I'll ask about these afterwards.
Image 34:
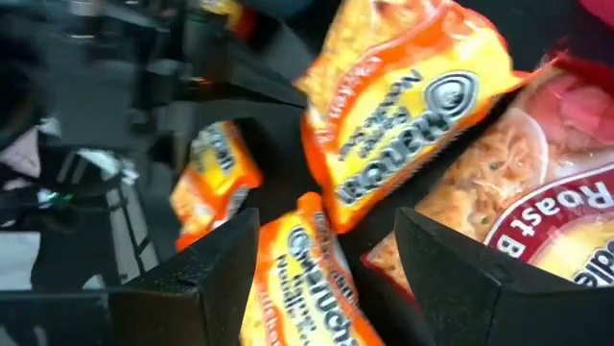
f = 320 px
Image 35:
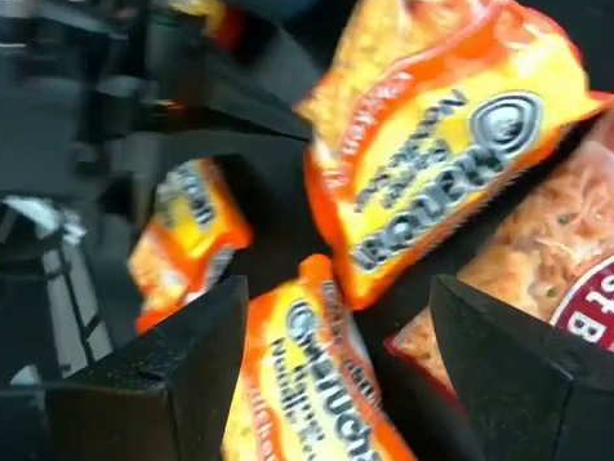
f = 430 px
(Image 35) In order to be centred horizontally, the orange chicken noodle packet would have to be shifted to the left.
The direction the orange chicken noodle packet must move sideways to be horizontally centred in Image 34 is left.
